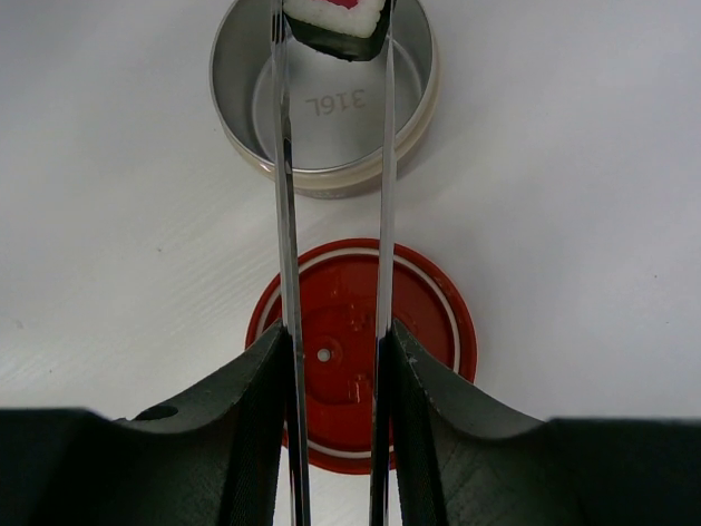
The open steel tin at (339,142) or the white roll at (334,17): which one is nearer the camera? white roll
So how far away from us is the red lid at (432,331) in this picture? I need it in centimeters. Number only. 23.1
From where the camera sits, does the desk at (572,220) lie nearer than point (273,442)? Nope
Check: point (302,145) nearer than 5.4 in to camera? Nope
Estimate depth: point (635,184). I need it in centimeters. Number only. 23.7
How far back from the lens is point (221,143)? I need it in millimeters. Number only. 268
